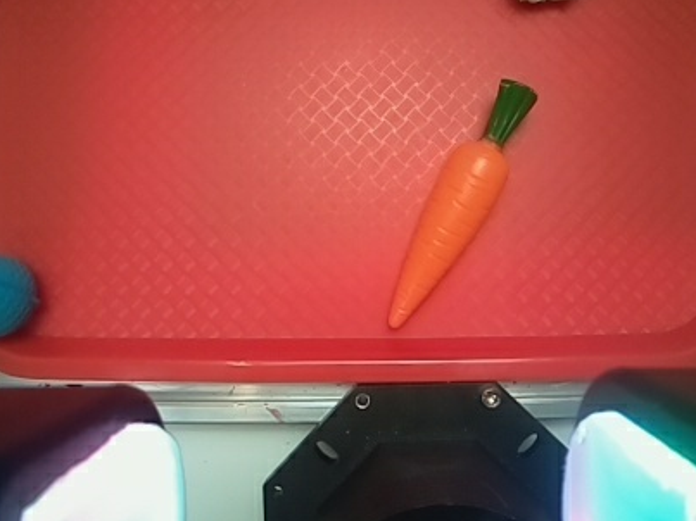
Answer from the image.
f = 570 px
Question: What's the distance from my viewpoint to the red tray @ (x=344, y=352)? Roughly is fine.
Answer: roughly 0.28 metres

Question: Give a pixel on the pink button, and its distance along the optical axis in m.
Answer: No pink button in view, so I can't say.

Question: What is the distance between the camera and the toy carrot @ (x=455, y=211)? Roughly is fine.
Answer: roughly 0.27 metres

